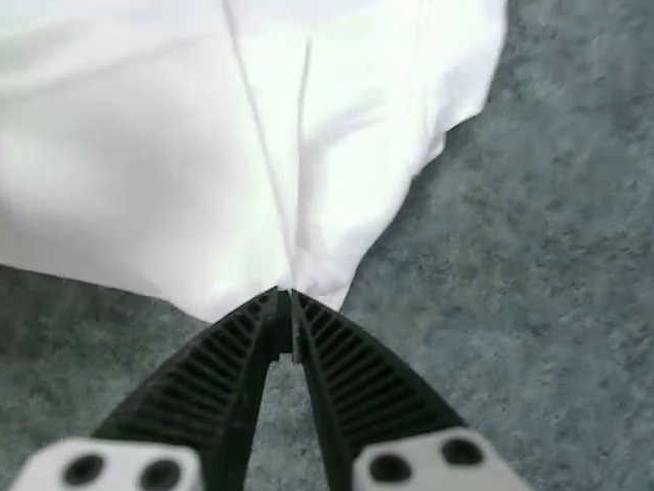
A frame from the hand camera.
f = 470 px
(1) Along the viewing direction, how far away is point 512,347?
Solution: 17.0 centimetres
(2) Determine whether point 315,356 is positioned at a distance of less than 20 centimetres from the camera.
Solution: yes
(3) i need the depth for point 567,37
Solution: 14.1 centimetres
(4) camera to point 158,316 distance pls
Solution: 15.8 centimetres
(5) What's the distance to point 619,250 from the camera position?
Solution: 16.1 centimetres
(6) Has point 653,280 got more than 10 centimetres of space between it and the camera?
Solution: yes
